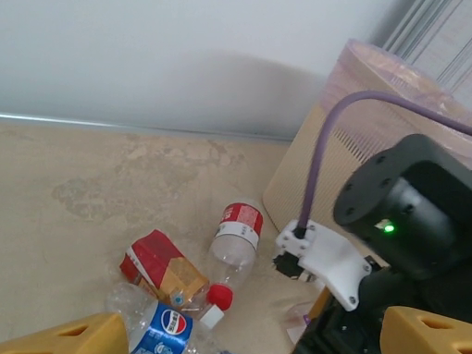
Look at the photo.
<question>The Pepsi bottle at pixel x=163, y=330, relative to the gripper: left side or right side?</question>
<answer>Left.</answer>
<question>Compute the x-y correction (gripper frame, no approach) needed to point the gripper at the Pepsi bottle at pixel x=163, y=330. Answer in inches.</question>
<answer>Left by 3.3 inches, then down by 7.7 inches.</answer>
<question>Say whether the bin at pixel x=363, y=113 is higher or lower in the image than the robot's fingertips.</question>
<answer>Higher.</answer>
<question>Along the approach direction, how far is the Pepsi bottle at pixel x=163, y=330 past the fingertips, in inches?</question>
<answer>Around 7.1 inches.</answer>
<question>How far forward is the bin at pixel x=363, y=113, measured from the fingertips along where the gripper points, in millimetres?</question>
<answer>Around 402 millimetres.</answer>
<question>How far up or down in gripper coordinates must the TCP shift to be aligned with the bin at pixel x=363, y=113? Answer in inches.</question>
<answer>Down by 1.6 inches.</answer>
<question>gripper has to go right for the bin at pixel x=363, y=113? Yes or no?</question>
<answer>Yes.</answer>
